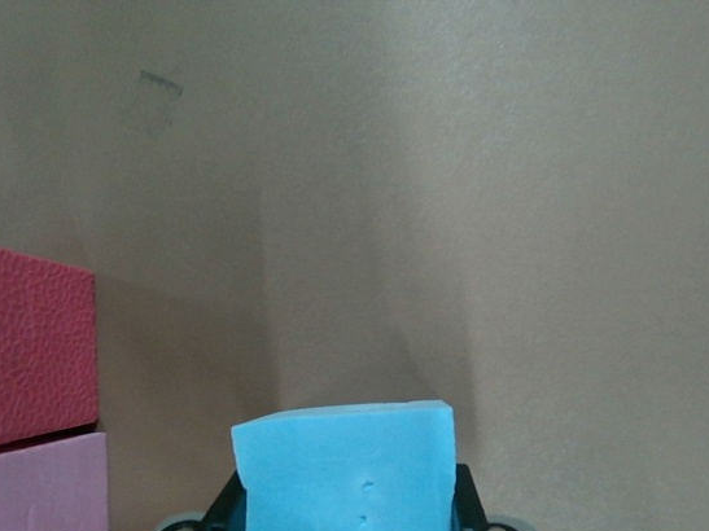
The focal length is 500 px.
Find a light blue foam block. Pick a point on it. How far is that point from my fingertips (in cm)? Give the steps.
Where the fingertips would meet: pixel (353, 506), depth ≈ 16.4 cm
Light blue foam block: pixel (350, 485), depth ≈ 13.5 cm
Forward = object depth - fingertip depth = 13.5 - 16.4 = -2.9 cm
Right of the fingertips ≈ 0.1 cm
Down from the fingertips ≈ -1.7 cm
Distance = √(forward² + right² + down²) = √((-2.9)² + 0.1² + (-1.7)²) = 3.4 cm
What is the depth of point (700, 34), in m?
0.197
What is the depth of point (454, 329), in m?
0.192
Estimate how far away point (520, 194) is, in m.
0.195
